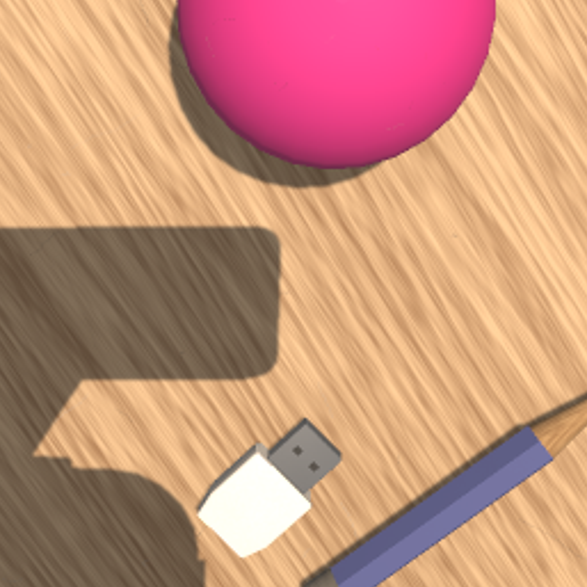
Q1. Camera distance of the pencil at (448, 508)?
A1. 20.7 cm

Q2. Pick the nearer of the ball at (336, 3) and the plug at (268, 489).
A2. the ball

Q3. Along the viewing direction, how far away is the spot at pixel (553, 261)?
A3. 20.5 cm

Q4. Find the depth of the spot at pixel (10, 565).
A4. 22.0 cm

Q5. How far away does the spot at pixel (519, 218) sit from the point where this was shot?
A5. 20.3 cm

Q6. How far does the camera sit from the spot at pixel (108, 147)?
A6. 20.0 cm

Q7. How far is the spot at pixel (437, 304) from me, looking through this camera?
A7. 20.7 cm

